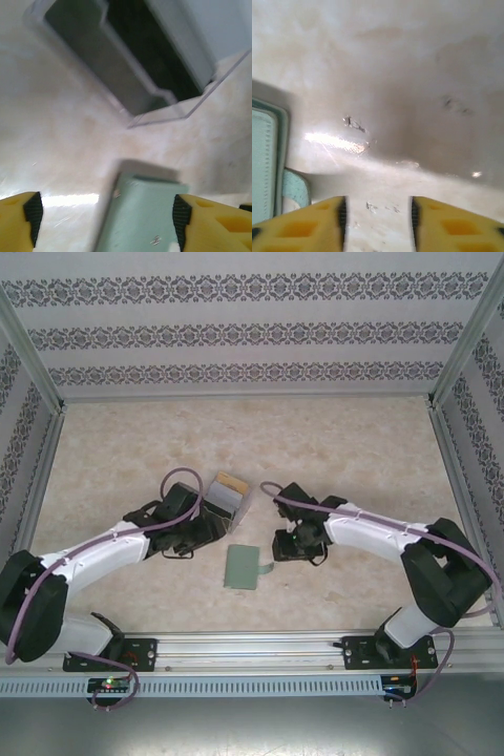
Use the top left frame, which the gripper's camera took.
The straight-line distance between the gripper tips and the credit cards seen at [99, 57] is 3.1 in.
